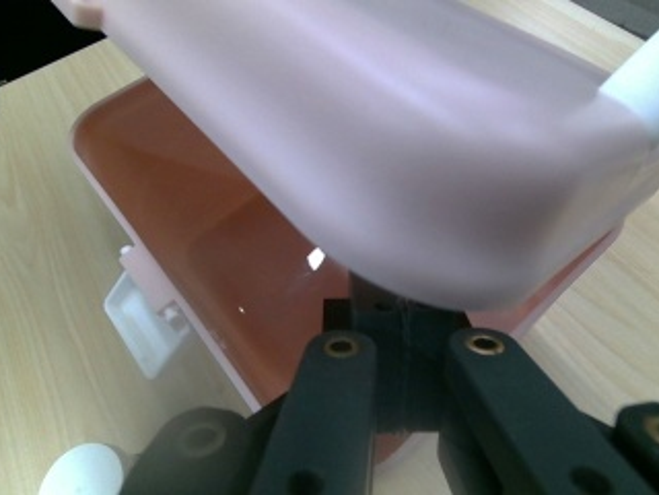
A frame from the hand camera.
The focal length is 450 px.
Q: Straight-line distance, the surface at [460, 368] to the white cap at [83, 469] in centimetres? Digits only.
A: 21.6
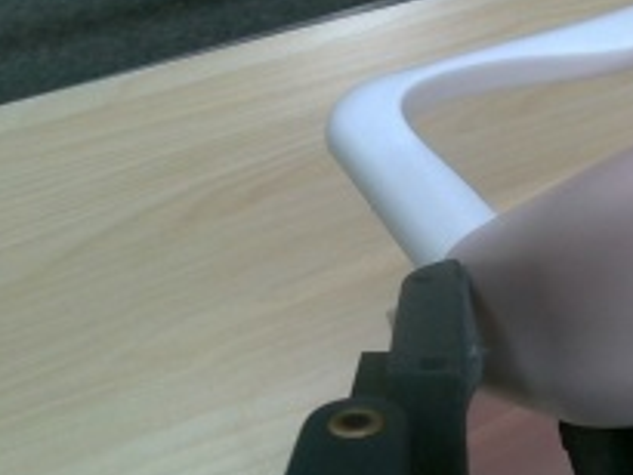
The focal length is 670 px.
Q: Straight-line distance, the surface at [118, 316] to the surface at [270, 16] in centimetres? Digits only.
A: 110.0
